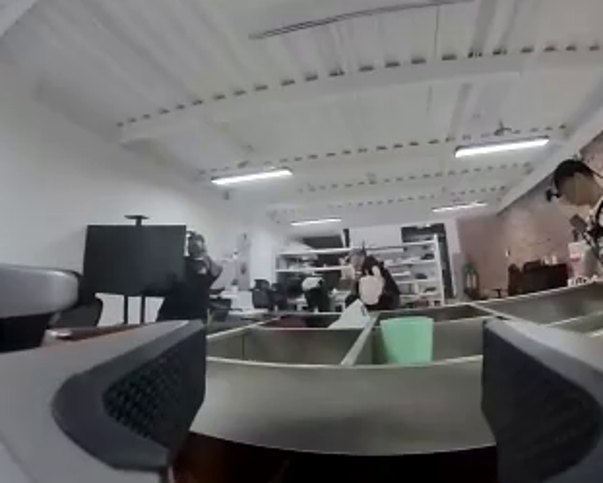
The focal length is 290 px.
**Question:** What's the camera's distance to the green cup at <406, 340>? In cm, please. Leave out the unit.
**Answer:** 37.3

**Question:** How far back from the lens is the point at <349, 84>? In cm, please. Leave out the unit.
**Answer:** 222.8

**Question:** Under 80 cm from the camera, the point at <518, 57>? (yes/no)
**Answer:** No.

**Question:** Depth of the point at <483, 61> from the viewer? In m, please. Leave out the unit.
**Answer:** 1.828

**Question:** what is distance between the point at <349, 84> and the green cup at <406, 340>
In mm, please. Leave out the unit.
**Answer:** 2379

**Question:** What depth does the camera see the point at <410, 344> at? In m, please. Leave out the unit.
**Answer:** 0.370

